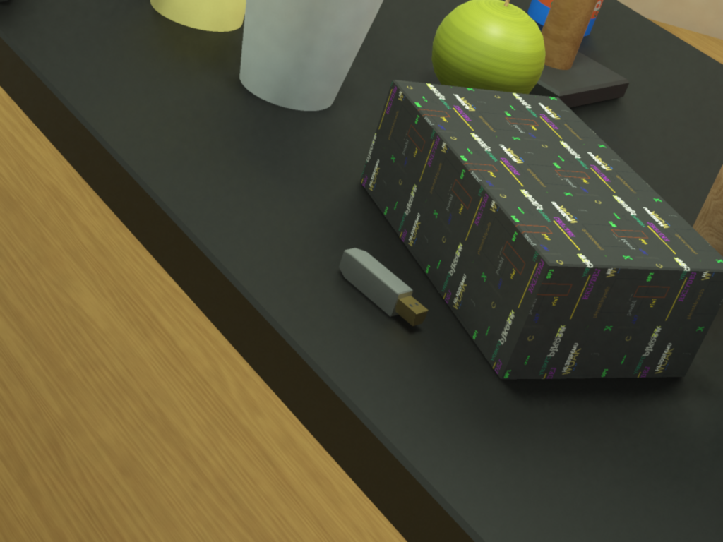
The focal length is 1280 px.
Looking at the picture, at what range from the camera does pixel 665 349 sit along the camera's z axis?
0.587 meters

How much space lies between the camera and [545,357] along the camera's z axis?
559mm

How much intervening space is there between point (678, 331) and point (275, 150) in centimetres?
23.4

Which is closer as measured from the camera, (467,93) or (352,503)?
(467,93)

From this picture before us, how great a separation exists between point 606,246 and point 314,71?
0.772 feet

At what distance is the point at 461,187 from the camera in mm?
590

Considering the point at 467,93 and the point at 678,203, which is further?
the point at 678,203

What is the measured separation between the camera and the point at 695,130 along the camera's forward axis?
90.2cm

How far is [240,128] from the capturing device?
696 mm

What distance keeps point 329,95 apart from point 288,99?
2.6 cm

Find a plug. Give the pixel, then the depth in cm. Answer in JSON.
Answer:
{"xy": [381, 286], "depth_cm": 57.6}

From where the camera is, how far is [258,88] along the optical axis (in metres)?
0.735

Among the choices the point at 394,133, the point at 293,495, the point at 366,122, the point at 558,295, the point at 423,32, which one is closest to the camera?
the point at 558,295

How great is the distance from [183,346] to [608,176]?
4.170 ft

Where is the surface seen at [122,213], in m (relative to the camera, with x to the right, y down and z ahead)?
(-0.118, -0.028, 0.632)

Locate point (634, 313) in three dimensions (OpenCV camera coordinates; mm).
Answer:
(120, 19, 564)

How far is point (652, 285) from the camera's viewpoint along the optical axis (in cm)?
55.8

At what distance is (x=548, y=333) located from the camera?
551 millimetres
